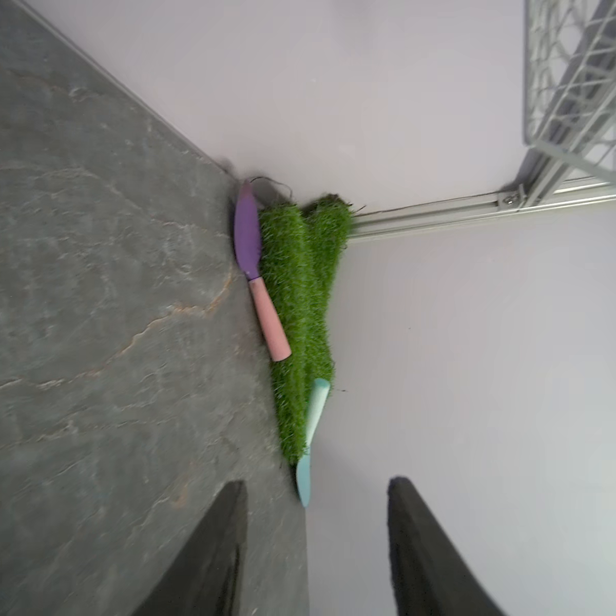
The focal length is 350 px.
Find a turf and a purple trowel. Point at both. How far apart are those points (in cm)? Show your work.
Turf: at (304, 236), depth ≈ 46.6 cm
Purple trowel: at (246, 212), depth ≈ 42.1 cm
Difference across the image ≈ 7.2 cm
Depth difference = 46.6 − 42.1 = 4.5 cm
Distance = √(difference across the image² + depth difference²) = √(7.2² + 4.5²) = 8.5 cm
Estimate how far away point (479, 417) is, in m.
0.577
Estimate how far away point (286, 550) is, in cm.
48.7
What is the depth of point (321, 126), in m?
0.369
